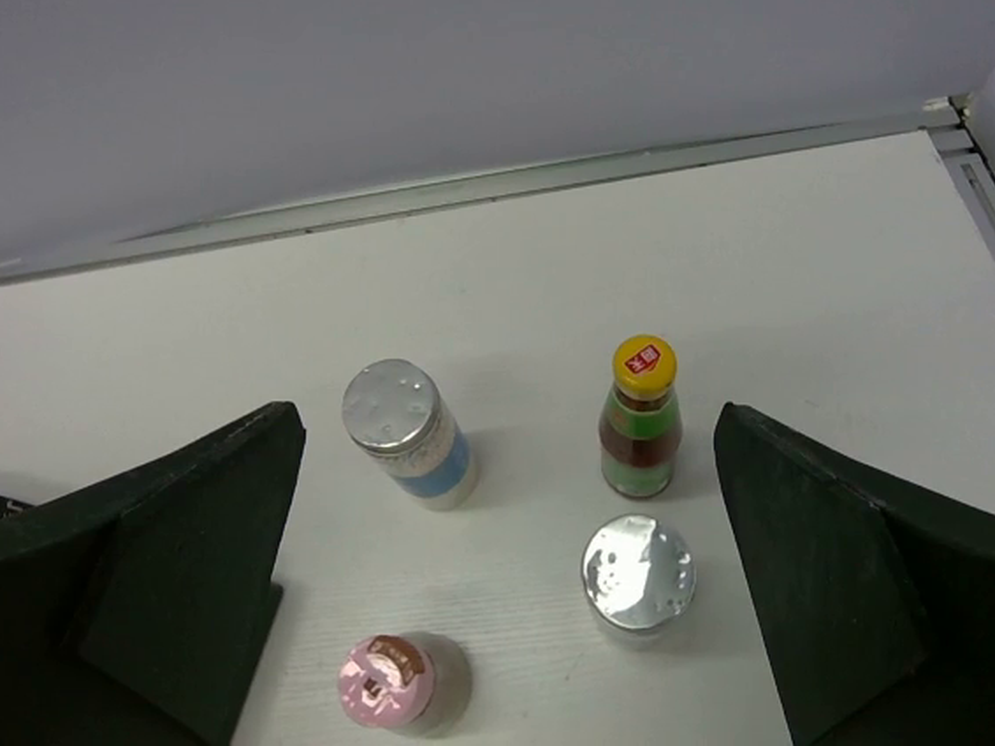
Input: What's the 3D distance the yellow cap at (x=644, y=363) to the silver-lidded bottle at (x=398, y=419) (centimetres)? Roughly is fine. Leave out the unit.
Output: 15
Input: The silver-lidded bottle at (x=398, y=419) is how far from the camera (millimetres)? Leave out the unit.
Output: 405
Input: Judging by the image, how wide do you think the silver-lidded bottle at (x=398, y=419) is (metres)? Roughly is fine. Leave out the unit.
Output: 0.05
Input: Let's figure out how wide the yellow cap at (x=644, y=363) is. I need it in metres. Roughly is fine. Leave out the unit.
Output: 0.03
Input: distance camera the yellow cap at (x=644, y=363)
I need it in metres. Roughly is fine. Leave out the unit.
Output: 0.36
